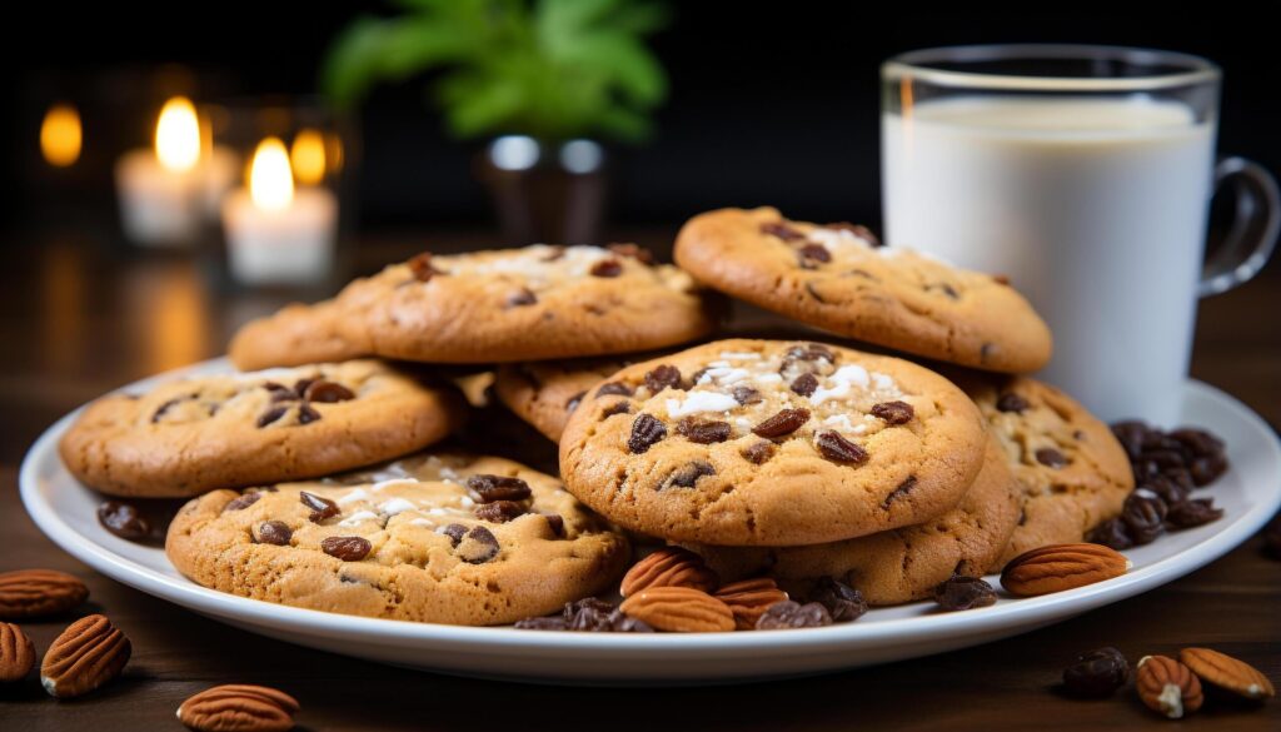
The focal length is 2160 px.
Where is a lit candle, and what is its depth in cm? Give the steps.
Position in the image: (163, 180)
Edges: (150, 245), (179, 96)
Size in the image = √((179 − 150)² + (245 − 96)²) = 152 px
Actual size ≈ 5.5 cm
Distance from the camera = focal length × actual size / size in the image = 2160 × 5.5 / 152 = 78.2 cm
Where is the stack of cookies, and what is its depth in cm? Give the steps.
Position in the image: (616, 424)
Edges: (69, 463), (1091, 417)
Size in the image = √((1091 − 69)² + (463 − 417)²) = 1023 px
Actual size ≈ 19.6 cm
Distance from the camera = focal length × actual size / size in the image = 2160 × 19.6 / 1023 = 41.4 cm
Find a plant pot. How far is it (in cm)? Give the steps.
Position in the image: (544, 189)
Edges: (477, 162), (603, 212)
Size in the image = √((603 − 477)² + (212 − 162)²) = 136 px
Actual size ≈ 4.6 cm
Distance from the camera = focal length × actual size / size in the image = 2160 × 4.6 / 136 = 73.1 cm
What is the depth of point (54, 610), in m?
0.400
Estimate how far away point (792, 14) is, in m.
0.821
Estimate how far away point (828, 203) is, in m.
0.874
